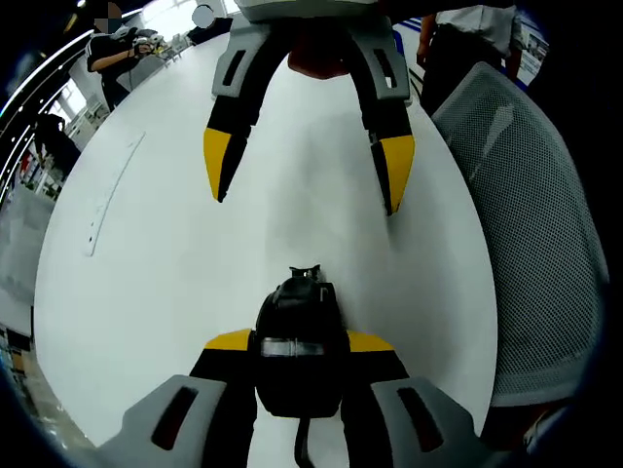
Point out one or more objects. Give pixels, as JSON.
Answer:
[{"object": "grey mesh chair", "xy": [531, 244]}]

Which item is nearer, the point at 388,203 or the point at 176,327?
the point at 388,203

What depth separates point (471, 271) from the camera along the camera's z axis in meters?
0.16

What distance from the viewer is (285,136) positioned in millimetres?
251

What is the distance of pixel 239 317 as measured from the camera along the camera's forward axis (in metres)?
0.17

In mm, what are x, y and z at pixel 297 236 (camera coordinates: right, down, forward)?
(-9, -1, 193)

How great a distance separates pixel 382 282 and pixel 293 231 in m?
0.09

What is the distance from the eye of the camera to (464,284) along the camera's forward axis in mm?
160

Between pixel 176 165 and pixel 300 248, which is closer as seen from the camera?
pixel 300 248

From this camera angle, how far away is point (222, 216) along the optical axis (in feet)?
0.68

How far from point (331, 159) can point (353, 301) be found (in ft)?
0.52

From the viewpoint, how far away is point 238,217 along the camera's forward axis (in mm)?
206

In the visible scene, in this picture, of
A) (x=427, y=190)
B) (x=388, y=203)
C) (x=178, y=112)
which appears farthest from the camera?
(x=178, y=112)

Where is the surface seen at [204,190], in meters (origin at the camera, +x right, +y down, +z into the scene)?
(-0.124, -0.057, 0.225)

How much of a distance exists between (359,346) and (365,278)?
90 millimetres

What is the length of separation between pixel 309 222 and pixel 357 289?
3.03 inches

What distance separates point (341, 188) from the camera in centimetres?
21.1

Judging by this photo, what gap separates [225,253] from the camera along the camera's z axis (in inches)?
7.53
